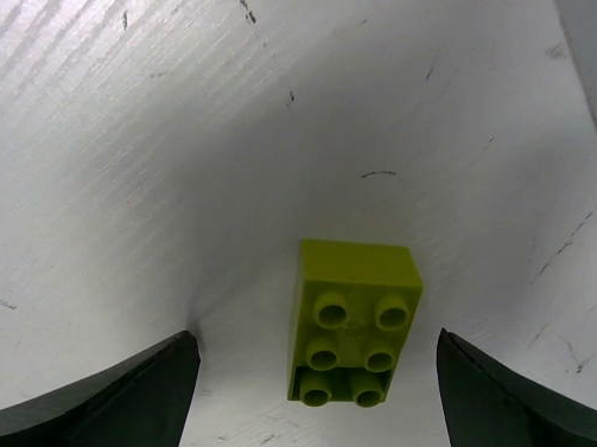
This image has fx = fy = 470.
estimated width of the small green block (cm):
3
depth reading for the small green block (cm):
12
